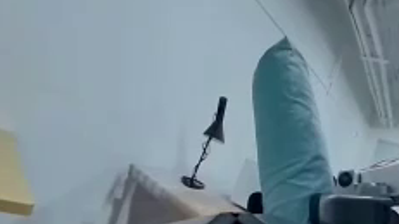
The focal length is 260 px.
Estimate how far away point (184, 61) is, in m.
1.562
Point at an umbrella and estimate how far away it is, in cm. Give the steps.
Pixel: (291, 131)
Edges: (256, 137), (322, 129)
Apparent size = √((322 − 256)² + (137 − 129)²) = 66 px
True size ≈ 5.9 cm
Distance = focal length × true size ÷ apparent size = 260 × 5.9 ÷ 66 = 23.2 cm
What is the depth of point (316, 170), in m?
0.205
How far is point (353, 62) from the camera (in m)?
4.111
